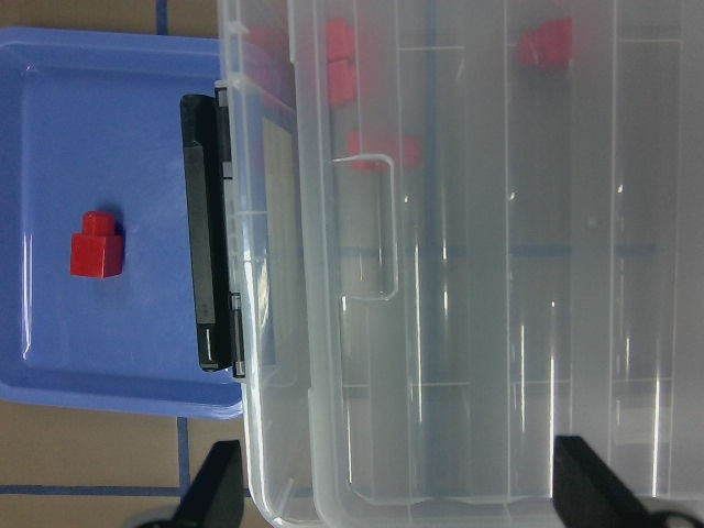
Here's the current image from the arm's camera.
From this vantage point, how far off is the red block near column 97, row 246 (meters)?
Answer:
0.452
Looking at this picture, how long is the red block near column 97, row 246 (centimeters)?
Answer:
5.9
